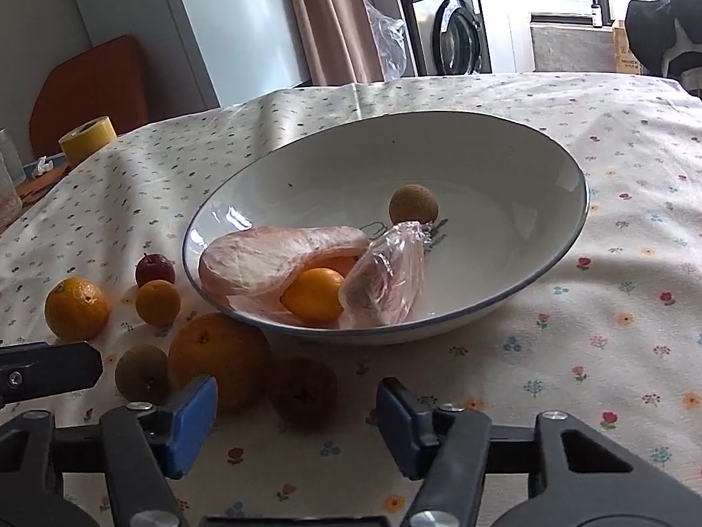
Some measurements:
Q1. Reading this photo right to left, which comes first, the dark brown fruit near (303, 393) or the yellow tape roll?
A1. The dark brown fruit.

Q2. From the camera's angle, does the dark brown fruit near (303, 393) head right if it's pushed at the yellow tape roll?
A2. No.

